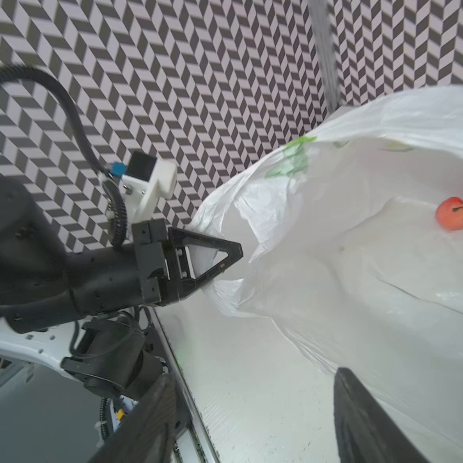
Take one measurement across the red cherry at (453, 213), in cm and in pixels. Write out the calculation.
Actual size ≈ 4.7 cm
Opposite edges: (445, 229), (461, 199)
Size in pixels = √((461 − 445)² + (229 − 199)²) = 34 px
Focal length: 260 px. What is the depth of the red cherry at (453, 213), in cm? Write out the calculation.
Distance from the camera = focal length × actual size / size in pixels = 260 × 4.7 / 34 = 35.9 cm
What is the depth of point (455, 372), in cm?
28.5
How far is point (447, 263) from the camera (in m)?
0.359
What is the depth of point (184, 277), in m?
0.241
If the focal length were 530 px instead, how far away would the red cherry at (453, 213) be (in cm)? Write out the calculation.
Distance from the camera = focal length × actual size / size in pixels = 530 × 4.7 / 34 = 73.3 cm
